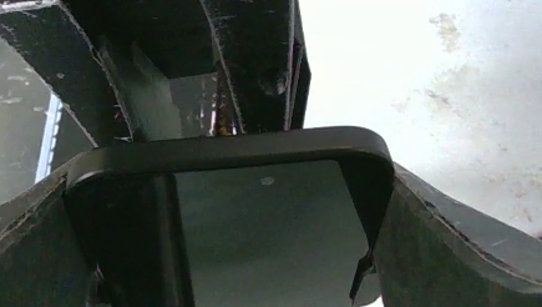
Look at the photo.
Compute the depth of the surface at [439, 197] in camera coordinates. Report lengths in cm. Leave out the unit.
11.2
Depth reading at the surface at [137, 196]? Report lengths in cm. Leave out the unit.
11.3
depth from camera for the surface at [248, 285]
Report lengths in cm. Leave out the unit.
14.3
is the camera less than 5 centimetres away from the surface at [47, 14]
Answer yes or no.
no
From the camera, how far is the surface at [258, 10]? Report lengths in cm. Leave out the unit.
11.8
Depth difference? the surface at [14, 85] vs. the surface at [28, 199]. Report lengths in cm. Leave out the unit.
30.0
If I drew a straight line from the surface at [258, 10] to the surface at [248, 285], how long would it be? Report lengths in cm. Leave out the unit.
7.0
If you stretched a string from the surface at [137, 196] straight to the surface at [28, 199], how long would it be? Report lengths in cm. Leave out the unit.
2.2
